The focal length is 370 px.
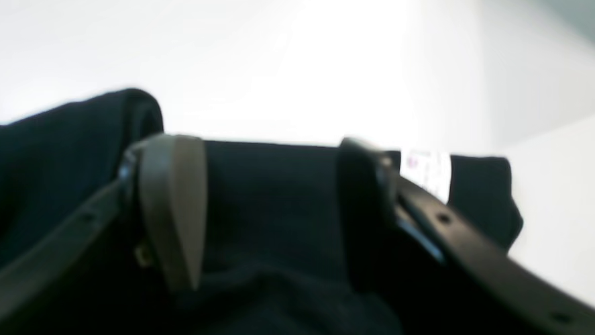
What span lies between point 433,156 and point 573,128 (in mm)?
122

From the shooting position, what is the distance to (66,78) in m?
0.241

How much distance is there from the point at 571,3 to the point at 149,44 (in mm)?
356

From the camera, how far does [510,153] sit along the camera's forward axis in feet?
0.880

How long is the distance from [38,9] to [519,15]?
0.379 m

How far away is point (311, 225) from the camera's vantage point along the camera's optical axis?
21.6 centimetres

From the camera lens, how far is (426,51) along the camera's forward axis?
296 millimetres

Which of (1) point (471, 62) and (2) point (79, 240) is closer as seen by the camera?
(2) point (79, 240)

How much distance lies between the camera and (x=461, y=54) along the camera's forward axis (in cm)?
30.0

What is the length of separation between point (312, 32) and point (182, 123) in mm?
123

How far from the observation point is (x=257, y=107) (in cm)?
25.3

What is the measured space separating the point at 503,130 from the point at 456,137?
0.037 m

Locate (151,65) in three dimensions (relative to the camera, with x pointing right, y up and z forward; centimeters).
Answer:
(-10.2, 7.1, 25.5)

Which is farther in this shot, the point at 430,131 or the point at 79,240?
the point at 430,131

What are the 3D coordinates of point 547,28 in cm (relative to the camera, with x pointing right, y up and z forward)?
(20.5, 11.4, 32.6)

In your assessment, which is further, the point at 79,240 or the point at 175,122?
the point at 175,122

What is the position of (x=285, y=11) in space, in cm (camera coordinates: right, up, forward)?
(-1.0, 11.9, 29.1)

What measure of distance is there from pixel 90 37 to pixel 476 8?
0.999 feet

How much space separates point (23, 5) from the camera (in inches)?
10.20

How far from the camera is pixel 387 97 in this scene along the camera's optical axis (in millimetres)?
272

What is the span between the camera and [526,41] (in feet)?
1.039
